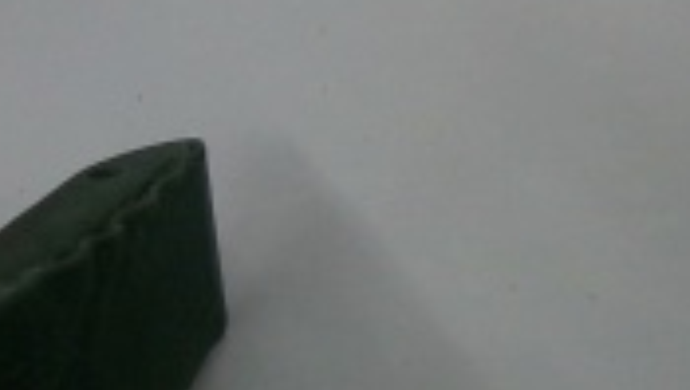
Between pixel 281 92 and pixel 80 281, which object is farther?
pixel 281 92

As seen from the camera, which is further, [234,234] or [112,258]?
[234,234]

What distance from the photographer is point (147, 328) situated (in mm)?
80

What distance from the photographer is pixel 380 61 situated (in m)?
0.112

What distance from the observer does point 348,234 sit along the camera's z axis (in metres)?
0.105

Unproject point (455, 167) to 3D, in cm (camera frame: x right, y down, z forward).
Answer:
(1.4, -0.3, 10.5)

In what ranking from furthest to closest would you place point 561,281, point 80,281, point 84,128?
1. point 84,128
2. point 561,281
3. point 80,281

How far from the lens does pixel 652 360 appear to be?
0.301 feet

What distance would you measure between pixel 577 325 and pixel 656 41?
0.039m

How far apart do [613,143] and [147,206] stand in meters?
0.054

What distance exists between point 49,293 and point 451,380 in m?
0.045

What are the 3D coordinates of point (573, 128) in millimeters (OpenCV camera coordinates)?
(28, -8, 103)

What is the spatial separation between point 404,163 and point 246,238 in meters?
0.021

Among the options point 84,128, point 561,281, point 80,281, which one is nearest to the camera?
point 80,281

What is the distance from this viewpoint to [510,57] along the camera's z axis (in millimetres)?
109

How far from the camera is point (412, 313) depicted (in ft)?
0.327

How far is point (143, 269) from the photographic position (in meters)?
0.079

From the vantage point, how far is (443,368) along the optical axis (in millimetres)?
97

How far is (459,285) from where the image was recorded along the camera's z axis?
3.92 inches

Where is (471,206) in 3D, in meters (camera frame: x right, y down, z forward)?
(0.015, 0.001, 0.103)

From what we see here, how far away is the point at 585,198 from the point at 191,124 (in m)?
0.051

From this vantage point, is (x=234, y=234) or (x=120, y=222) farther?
(x=234, y=234)

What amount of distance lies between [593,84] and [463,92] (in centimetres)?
1.7
